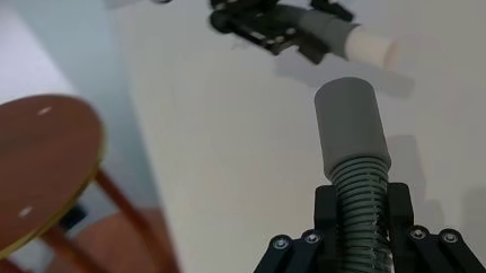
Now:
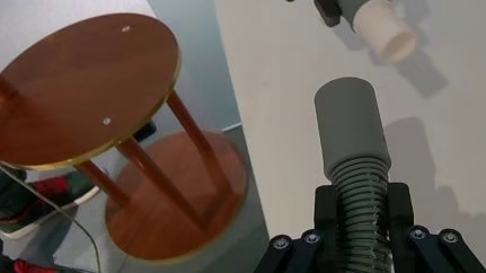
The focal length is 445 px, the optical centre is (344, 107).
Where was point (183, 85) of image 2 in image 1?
[110, 161]
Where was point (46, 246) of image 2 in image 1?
out of view
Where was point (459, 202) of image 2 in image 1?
hidden
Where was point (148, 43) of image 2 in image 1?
[64, 125]
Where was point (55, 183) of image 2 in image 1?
out of view
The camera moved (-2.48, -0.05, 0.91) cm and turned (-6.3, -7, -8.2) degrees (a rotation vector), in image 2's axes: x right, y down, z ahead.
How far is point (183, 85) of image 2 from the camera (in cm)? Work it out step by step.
Same point in image 1: (110, 161)
Lens distortion: small
Corrected for the turn = (110, 161) rotated by (6.3, 7, 8.2) degrees = (174, 82)
Parallax in x = 174 − 183 = -9 px, too small to triangulate
Depth by eye ≈ 122.3 cm
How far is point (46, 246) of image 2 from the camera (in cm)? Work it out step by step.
Same point in image 1: out of view, so can't triangulate
Depth by eye ≈ 105.7 cm
